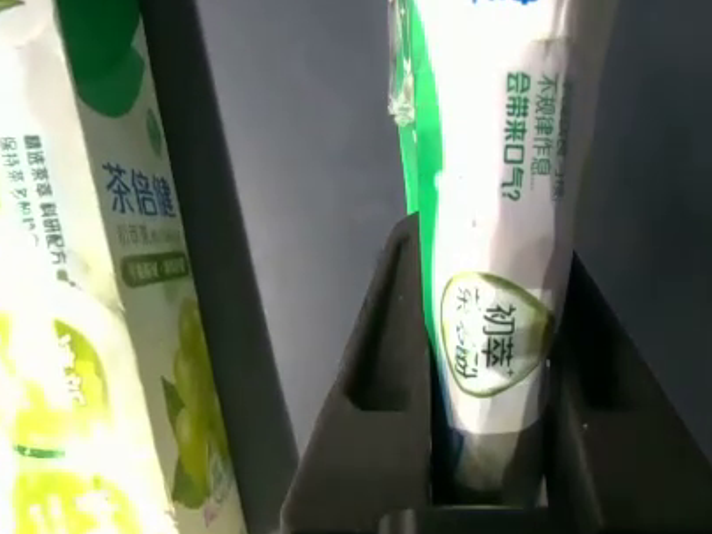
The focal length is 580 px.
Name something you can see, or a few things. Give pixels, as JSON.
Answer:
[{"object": "box", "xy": [490, 147]}]

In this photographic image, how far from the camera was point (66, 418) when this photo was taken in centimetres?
13.0

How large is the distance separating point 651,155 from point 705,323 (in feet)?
0.186

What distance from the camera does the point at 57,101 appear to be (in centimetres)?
13.0

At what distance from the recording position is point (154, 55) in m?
0.169

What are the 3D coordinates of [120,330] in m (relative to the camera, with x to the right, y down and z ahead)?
(-0.051, 0.014, 0.134)

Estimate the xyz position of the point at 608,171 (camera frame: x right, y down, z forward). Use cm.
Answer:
(7.9, -3.0, 17.2)

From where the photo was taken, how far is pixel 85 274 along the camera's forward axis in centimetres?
13.1

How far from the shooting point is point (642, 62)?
0.540 feet

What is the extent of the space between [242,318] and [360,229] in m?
0.043

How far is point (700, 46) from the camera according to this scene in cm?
16.1

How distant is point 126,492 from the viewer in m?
0.133

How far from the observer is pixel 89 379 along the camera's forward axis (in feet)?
0.428

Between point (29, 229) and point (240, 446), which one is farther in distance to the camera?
point (240, 446)

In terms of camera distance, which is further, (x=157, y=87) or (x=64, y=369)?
(x=157, y=87)

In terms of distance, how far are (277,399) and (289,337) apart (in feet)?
0.061
